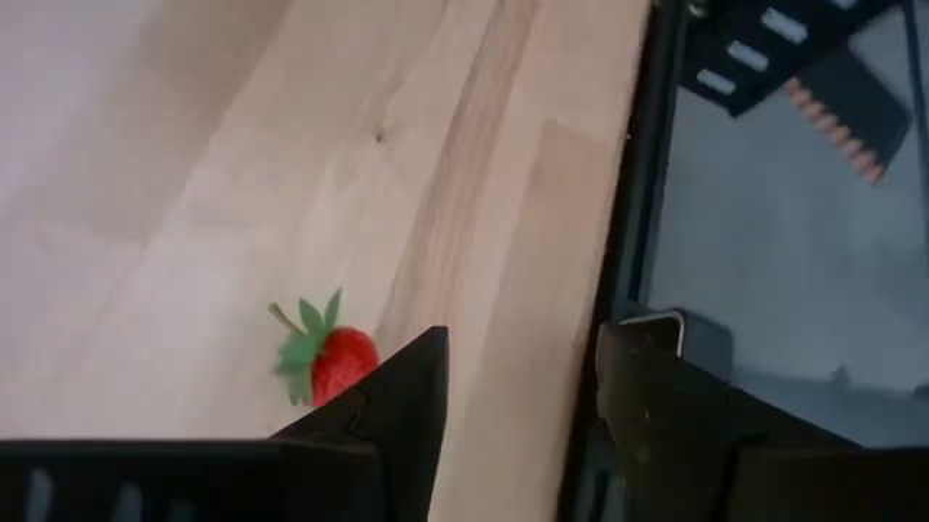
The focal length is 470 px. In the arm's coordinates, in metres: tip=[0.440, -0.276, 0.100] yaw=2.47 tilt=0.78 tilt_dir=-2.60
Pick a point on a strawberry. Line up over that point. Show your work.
Strawberry: pixel (334, 361)
Where the gripper would land: (422, 391)
Gap right in the picture ≈ -0.036 m
Gap up in the picture ≈ 0.006 m
Picture right, in the arm's axes = (cos(yaw), sin(yaw)) = (cos(2.47), sin(2.47)) = (-0.783, 0.622)
Picture up, in the arm's axes = (-sin(yaw), cos(yaw)) = (-0.622, -0.783)
Move = gap right × picture right + gap up × picture up = -0.036 × (-0.783, 0.622) + 0.006 × (-0.622, -0.783) = (0.024, -0.027) m
Goal = tip + move = (0.440, -0.276) + (0.024, -0.027) = (0.464, -0.303) m
Length of the move = √(0.024² + (-0.027)²) = 0.036 m
Lined up already (within 0.02 m)? 0.036 ≥ 0.02, so no
